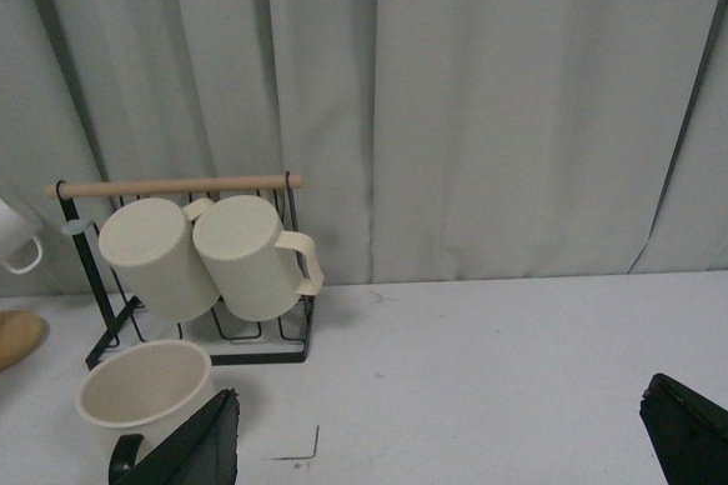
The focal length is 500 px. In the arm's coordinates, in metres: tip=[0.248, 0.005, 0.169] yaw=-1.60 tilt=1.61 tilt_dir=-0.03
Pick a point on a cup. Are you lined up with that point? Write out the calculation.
Cup: at (245, 246)
Spot straight below the gripper: below the picture
Offset right in the picture ≈ -0.125 m
Offset up in the picture ≈ 0.298 m
Picture right, in the arm's axes = (cos(yaw), sin(yaw)) = (cos(-1.60), sin(-1.60)) = (-0.029, -1.000)
Picture up, in the arm's axes = (-sin(yaw), cos(yaw)) = (1.000, -0.029)
Move = offset right × picture right + offset up × picture up = -0.125 × (-0.029, -1.000) + 0.298 × (1.000, -0.029) = (0.302, 0.116) m
Goal = tip + move = (0.248, 0.005) + (0.302, 0.116) = (0.550, 0.121) m
Length of the move = √(0.302² + 0.116²) = 0.324 m
Lined up (within 0.02 m)? 0.324 ≥ 0.02, so no
